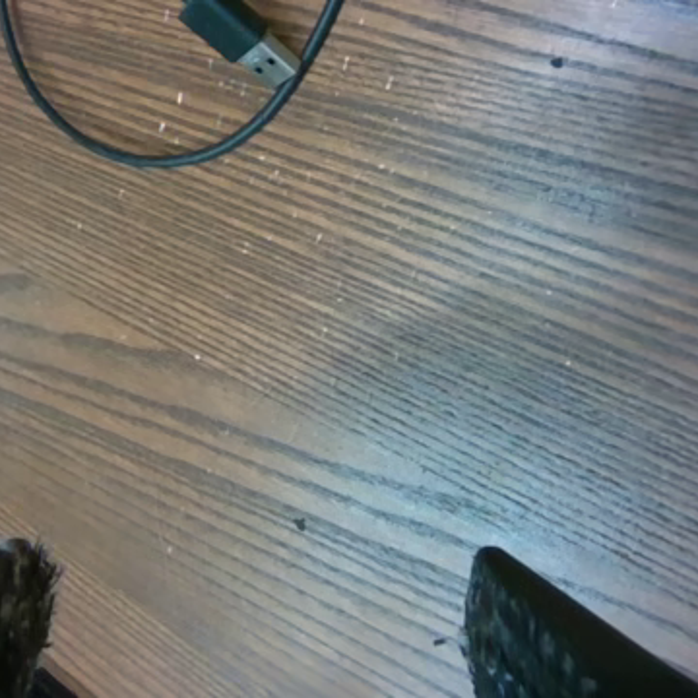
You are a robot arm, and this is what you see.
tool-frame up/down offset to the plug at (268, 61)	7.1cm up
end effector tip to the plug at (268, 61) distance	12.5cm
